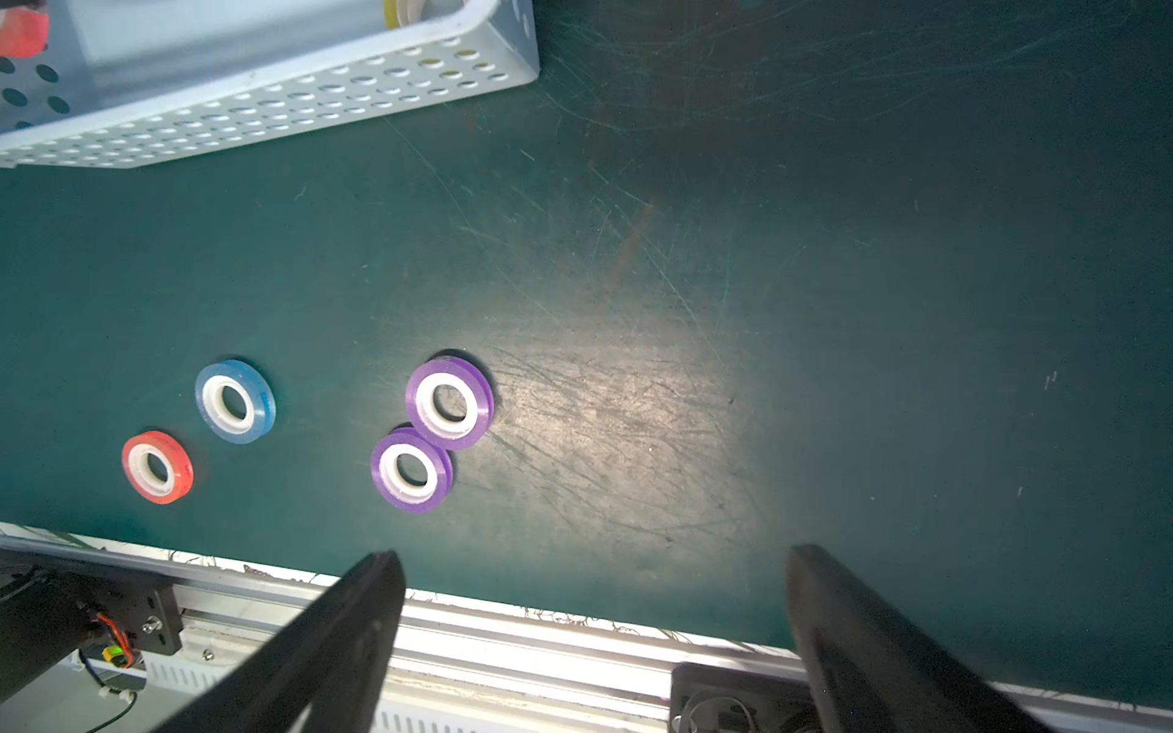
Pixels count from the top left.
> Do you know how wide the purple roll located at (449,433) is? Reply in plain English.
Width-wise, the purple roll located at (449,433) comes in at 5.4cm.
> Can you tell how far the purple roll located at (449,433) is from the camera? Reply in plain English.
The purple roll located at (449,433) is at a depth of 25.3cm.
